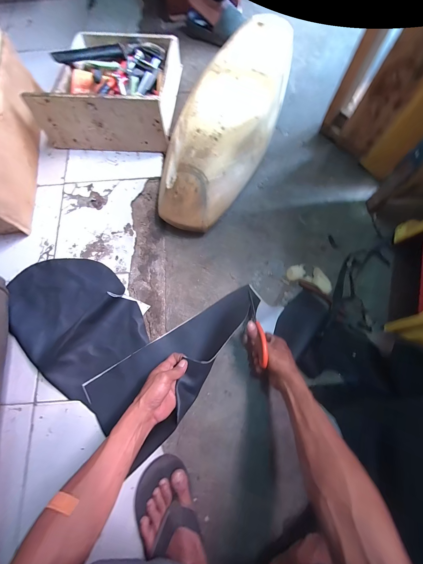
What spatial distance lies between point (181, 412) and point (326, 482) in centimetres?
26.7

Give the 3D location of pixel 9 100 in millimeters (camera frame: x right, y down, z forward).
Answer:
(-523, -471, 623)

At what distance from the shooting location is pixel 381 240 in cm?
63.1

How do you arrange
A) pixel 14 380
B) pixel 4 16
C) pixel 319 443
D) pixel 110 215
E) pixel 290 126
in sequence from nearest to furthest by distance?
pixel 319 443
pixel 14 380
pixel 110 215
pixel 290 126
pixel 4 16

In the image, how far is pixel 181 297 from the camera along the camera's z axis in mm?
618

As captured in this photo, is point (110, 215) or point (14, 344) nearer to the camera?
point (14, 344)

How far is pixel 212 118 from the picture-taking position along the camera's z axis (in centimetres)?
63.1

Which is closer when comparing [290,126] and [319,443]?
[319,443]

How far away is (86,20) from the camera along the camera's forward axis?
93.3 cm

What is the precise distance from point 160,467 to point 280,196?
0.71 metres

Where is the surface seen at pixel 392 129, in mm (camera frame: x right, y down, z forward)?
(444, -374, 589)

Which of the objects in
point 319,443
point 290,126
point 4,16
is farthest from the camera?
point 4,16

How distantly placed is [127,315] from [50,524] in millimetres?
361

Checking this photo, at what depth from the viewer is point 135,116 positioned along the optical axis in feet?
2.09

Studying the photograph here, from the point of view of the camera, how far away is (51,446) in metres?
0.51

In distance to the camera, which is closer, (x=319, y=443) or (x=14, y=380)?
(x=319, y=443)

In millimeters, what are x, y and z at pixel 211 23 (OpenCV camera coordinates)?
(-2, -913, 850)

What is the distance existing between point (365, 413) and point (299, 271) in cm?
34.0

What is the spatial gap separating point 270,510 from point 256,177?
79.6cm

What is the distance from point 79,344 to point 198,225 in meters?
0.40

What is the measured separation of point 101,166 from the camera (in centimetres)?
72.5

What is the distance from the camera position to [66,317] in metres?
0.59

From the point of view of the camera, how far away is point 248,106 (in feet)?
2.12
